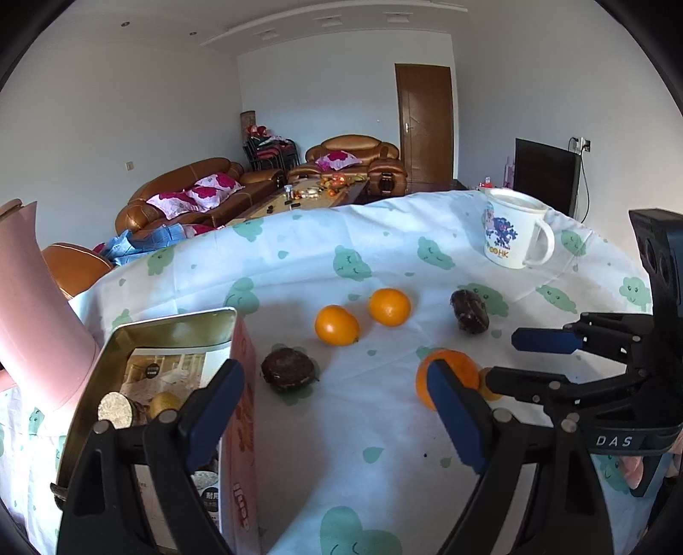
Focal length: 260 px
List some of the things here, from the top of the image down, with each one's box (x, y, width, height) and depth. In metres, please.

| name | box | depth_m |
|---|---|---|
| brown wooden door | [395, 64, 59, 121] | 2.995 |
| brown leather sofa | [288, 134, 119, 62] | 3.231 |
| pink floral pillow | [315, 151, 47, 20] | 3.083 |
| brown leather sofa | [115, 158, 170, 76] | 1.776 |
| pink floral pillow | [194, 172, 49, 18] | 2.586 |
| wooden coffee table | [228, 178, 140, 47] | 1.862 |
| pink floral pillow | [186, 186, 45, 25] | 2.215 |
| white mug | [482, 188, 73, 81] | 0.271 |
| pink floral pillow | [147, 192, 59, 28] | 1.855 |
| pink floral pillow | [182, 224, 33, 15] | 1.335 |
| large orange fruit | [368, 288, 44, 39] | 0.233 |
| dark brown dried mushroom | [450, 290, 39, 44] | 0.208 |
| large orange fruit | [315, 305, 45, 41] | 0.220 |
| dark brown dried mushroom | [261, 347, 55, 44] | 0.186 |
| large orange fruit | [415, 349, 65, 62] | 0.158 |

